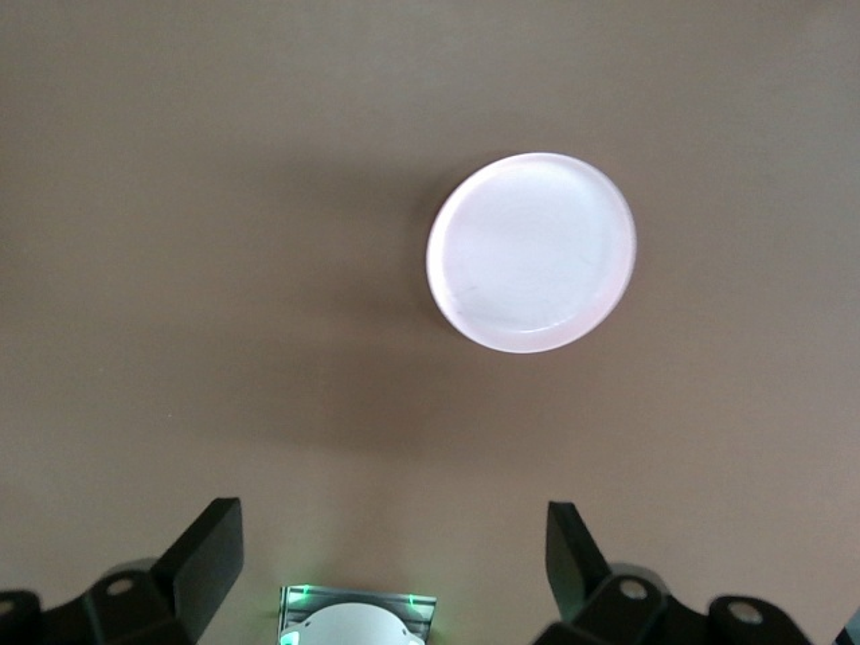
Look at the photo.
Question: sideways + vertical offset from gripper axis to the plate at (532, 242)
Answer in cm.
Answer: Right: 11 cm / up: 10 cm

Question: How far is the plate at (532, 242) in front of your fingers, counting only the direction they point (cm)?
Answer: 33 cm

